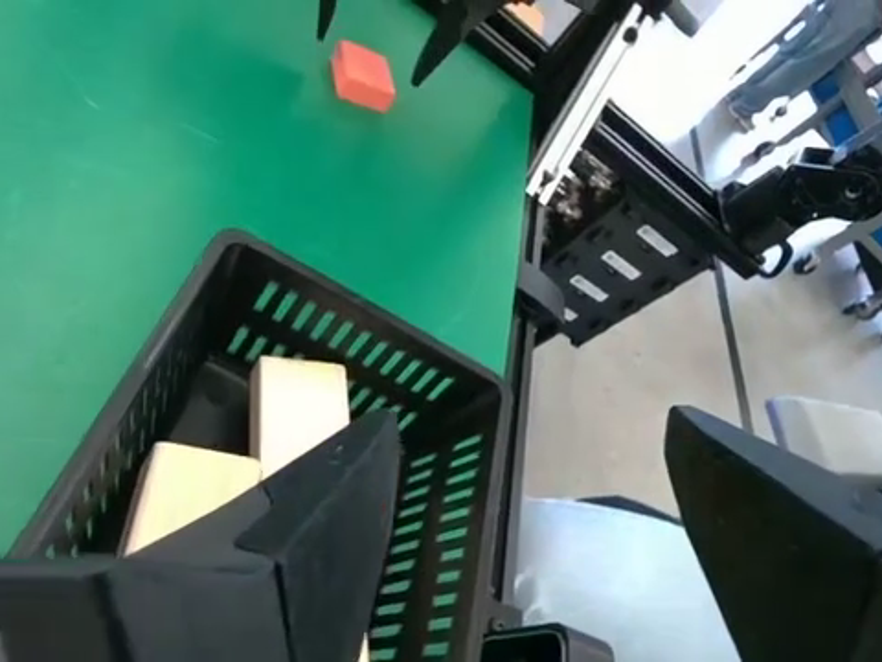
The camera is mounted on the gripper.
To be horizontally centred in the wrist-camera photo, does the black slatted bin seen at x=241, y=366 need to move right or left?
right
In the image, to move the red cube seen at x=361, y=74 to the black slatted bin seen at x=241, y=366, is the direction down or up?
down
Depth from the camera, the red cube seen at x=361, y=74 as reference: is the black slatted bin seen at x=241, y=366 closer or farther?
closer
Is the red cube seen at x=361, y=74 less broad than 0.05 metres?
yes
